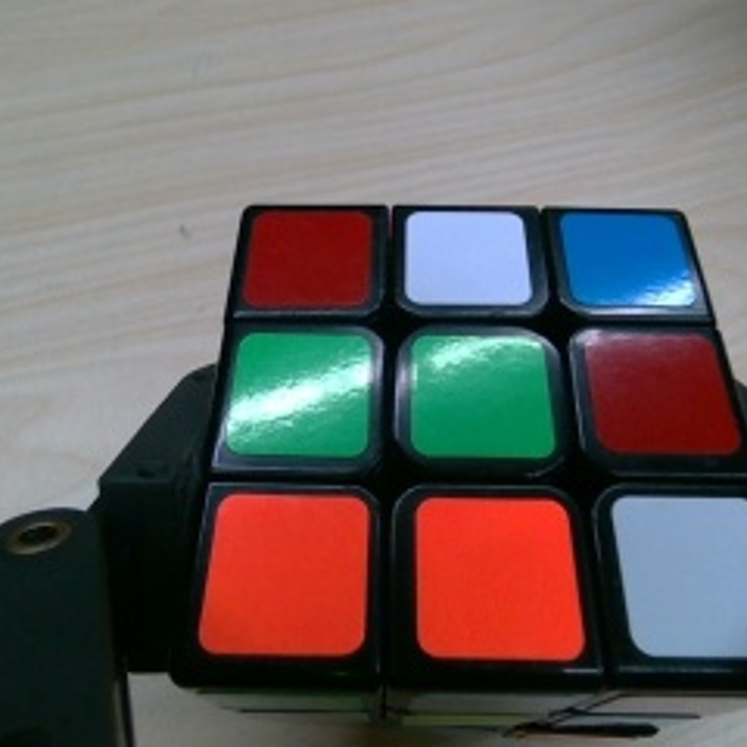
[request] is the cube seen at x=490, y=452 thinner than 3 centimetres across
[reply] Yep.
